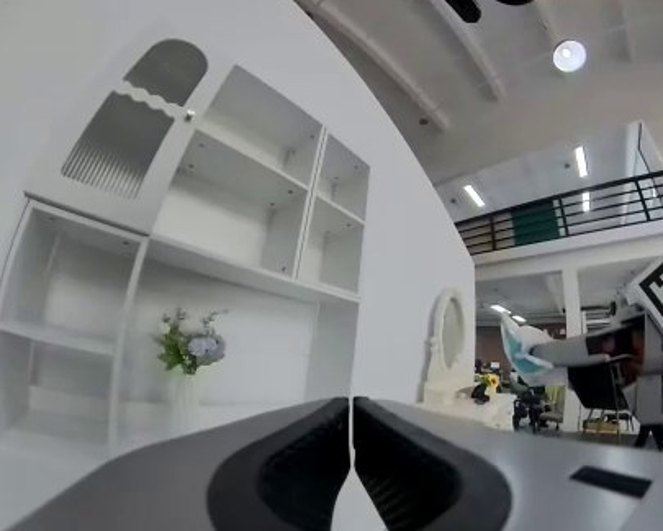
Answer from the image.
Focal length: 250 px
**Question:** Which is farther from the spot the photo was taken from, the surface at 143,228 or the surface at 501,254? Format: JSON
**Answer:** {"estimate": "surface at 501,254"}

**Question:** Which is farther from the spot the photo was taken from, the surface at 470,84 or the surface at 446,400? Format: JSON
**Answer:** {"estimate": "surface at 470,84"}

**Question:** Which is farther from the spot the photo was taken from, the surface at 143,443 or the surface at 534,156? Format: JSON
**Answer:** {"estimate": "surface at 534,156"}

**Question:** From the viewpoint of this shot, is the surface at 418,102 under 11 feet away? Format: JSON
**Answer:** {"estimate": false}

